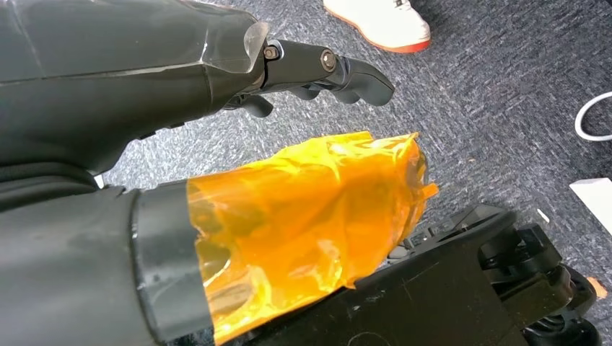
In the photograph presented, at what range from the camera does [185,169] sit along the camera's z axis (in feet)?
2.697

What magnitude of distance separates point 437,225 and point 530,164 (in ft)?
0.478

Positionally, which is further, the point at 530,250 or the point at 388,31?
the point at 388,31

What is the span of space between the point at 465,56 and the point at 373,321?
18.46 inches

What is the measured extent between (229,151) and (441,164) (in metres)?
0.464

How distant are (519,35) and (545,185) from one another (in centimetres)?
20.9

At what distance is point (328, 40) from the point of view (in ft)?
1.950

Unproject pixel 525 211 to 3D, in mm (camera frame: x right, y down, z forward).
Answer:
(290, 55, 408)

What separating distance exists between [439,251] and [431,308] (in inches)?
1.08

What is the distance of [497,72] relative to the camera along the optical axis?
0.439 metres

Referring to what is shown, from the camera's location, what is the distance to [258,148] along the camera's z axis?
0.676 metres

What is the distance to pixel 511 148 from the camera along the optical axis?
0.423 m

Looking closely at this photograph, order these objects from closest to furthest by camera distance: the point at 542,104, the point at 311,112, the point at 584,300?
1. the point at 584,300
2. the point at 542,104
3. the point at 311,112

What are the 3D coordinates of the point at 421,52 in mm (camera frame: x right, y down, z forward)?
(185, -189, 496)

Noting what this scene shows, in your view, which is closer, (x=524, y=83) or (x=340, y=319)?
(x=340, y=319)

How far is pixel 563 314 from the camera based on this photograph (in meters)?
0.151

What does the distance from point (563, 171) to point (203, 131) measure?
0.717 meters

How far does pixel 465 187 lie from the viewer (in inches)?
17.72

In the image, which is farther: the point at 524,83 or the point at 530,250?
the point at 524,83

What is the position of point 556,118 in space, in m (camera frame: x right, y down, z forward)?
(0.325, -0.067, 0.399)

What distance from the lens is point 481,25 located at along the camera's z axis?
45.3cm

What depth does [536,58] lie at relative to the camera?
0.415m

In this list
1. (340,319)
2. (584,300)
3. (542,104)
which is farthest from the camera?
(542,104)
